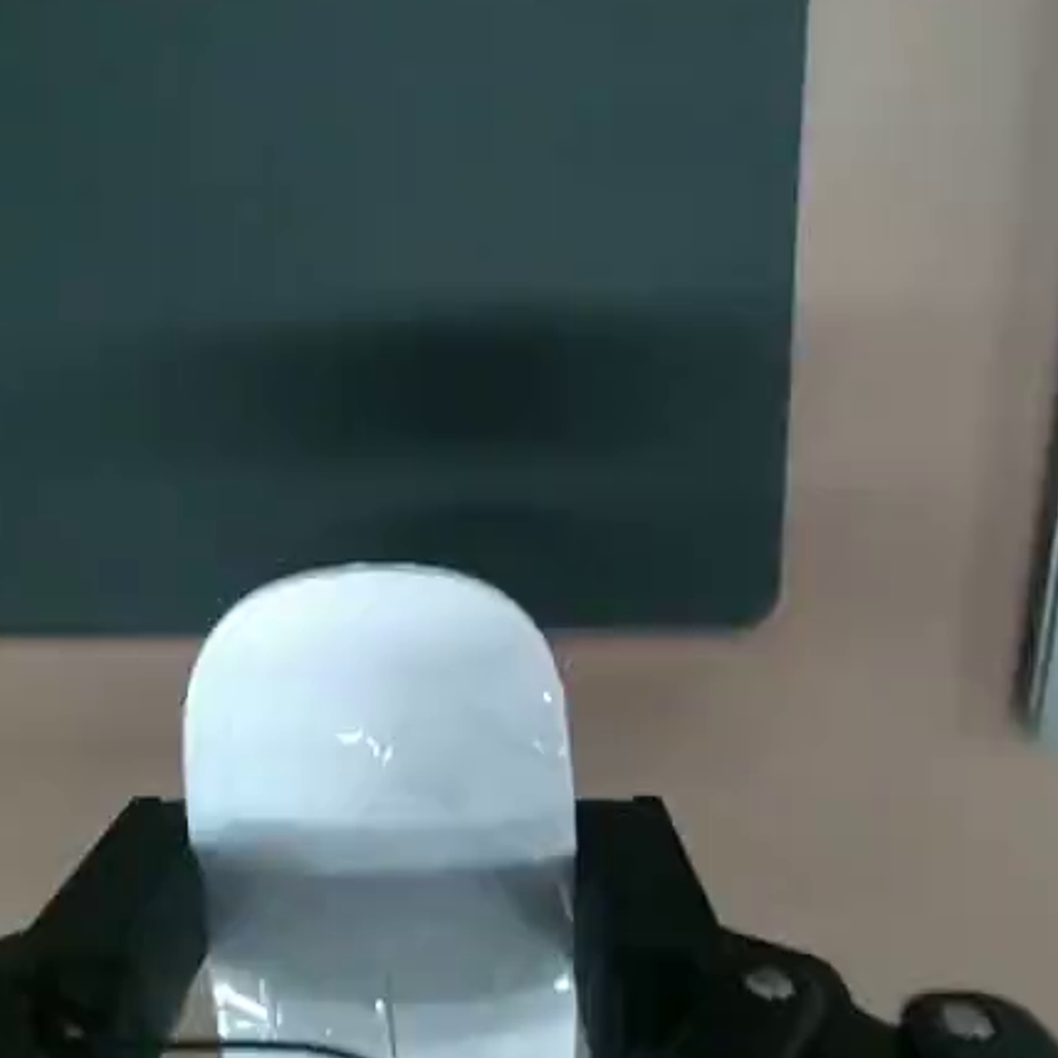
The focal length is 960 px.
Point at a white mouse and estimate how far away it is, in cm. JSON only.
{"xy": [381, 792], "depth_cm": 12.6}
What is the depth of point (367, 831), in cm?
12.7
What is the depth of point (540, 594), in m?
0.235
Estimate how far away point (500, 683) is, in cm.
12.4
